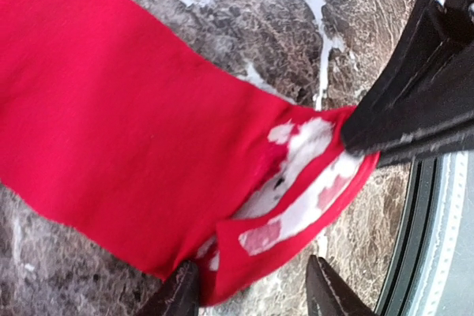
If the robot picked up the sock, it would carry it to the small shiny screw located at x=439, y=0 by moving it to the right in the frame.
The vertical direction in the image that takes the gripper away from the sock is down.
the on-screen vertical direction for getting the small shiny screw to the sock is down
